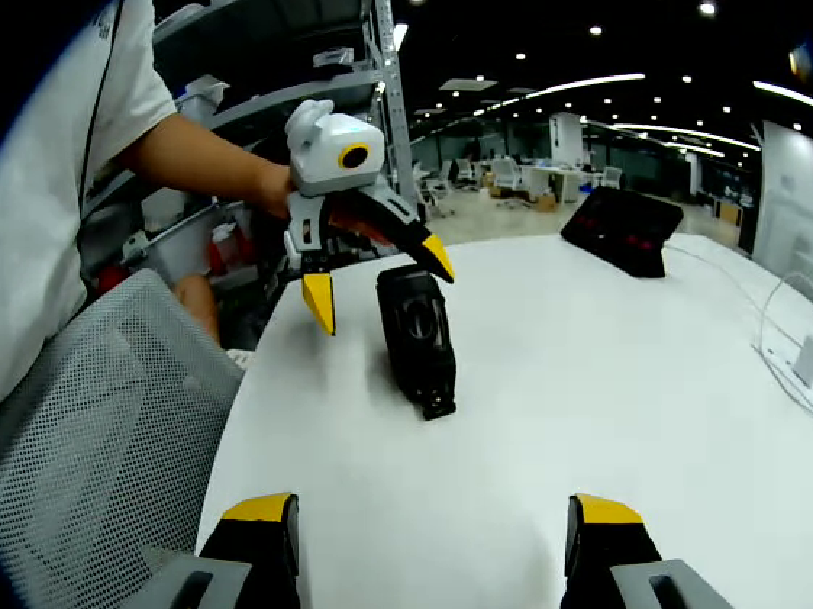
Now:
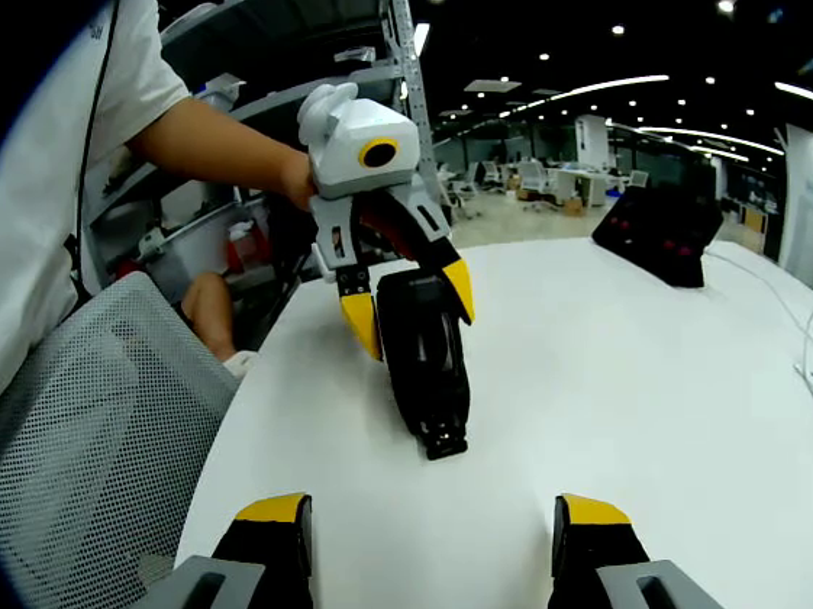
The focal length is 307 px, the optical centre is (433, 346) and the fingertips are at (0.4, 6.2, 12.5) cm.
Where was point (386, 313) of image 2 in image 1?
[385, 301]
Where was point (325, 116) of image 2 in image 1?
[309, 126]
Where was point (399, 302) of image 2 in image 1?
[397, 292]
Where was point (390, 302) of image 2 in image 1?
[389, 292]
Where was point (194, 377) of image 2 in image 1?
[203, 369]
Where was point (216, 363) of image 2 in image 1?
[222, 354]
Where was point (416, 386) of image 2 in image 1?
[413, 360]
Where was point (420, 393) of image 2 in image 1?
[417, 365]
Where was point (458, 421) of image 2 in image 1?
[448, 387]
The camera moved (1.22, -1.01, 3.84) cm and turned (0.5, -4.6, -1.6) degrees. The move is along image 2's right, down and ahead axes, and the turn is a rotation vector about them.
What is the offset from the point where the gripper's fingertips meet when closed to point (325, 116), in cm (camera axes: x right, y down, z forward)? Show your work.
Same point in image 1: (309, 126)
Lens distortion: too large to triangulate
Depth ≈ 15.2 cm
Right of the camera ≈ -7.2 cm
Down from the camera ≈ -15.2 cm
Offset = (right, down, depth) - fingertips = (-7.2, -15.2, 15.2) - (0.4, 6.2, 12.5) = (-7.6, -21.4, 2.7) cm
Would the fingertips close on that exact spot? no
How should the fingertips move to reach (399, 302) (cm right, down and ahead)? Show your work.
Same point in image 1: (397, 292)
Lens distortion: small
Corrected for the turn = (397, 292) rotated by (-0.5, 4.6, 1.6) degrees = (423, 294)
Parallax in x = 423 - 399 = 24 px
Pixels from centre = 423 - 433 = -10 px
Depth = (focal length × move right - pixels from centre × move ahead) / parallax = (307 × 1.22 - (-10) × 3.84) / 24 = (374.54 - (-38.4)) / 24 = 412.94 / 24 = 17.2 cm
Right of the camera = (x - centre x) × depth / focal length = (399 - 433) × 17.2 / 307 = -1.9 cm
Down from the camera = (y - centre y) × depth / focal length = (302 - 346) × 17.2 / 307 = -2.5 cm
Offset = (right, down, depth) - fingertips = (-1.9, -2.5, 17.2) - (0.4, 6.2, 12.5) = (-2.3, -8.7, 4.7) cm
Would the fingertips close on that exact spot? no
